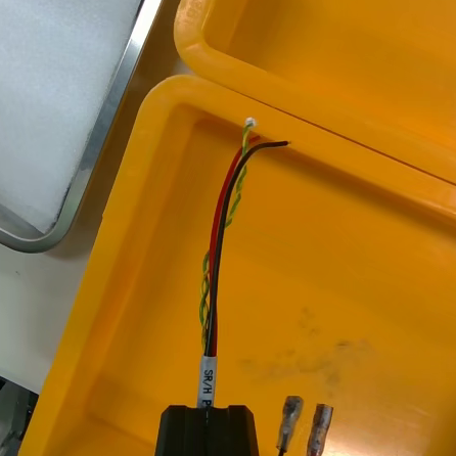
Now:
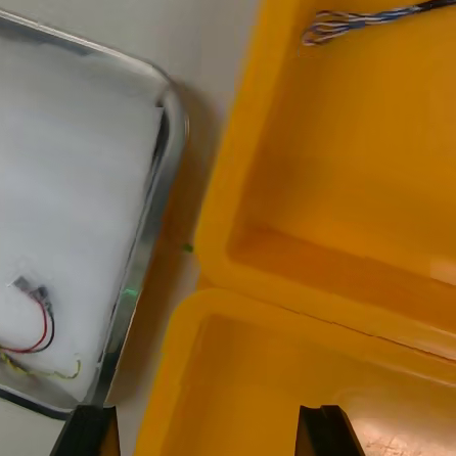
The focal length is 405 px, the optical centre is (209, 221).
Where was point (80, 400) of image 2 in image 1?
[43, 231]
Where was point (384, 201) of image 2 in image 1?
[360, 49]
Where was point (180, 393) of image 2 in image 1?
[142, 190]
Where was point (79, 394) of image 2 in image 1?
[43, 225]
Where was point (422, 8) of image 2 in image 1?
out of view
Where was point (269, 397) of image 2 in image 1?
[230, 251]
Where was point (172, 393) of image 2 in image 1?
[134, 187]
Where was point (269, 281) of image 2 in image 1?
[241, 69]
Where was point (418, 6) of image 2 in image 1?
out of view
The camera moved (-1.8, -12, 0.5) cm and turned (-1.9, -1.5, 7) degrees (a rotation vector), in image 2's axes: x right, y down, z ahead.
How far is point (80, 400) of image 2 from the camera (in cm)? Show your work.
Same point in image 1: (43, 231)
Lens distortion: small
Corrected for the turn = (43, 231) rotated by (1.9, 1.5, -7) degrees = (57, 237)
Disparity in y = 237 - 400 = -163 px
Pixels from centre = 237 - 221 = 16 px
Depth = (focal length * move down - pixels from centre * move ahead) / disparity = (405 * (-12) - 16 * 0.5) / (-163) = (-4860 - 8) / (-163) = -4868 / (-163) = 29.9 cm
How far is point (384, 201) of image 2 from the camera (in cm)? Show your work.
Same point in image 1: (360, 49)
Lens distortion: small
Corrected for the turn = (360, 49) rotated by (1.9, 1.5, -7) degrees = (351, 13)
Disparity in y = 13 - 201 = -188 px
Pixels from centre = 13 - 221 = -208 px
Depth = (focal length * move down - pixels from centre * move ahead) / disparity = (405 * (-12) - (-208) * 0.5) / (-188) = (-4860 - (-104)) / (-188) = -4756 / (-188) = 25.3 cm
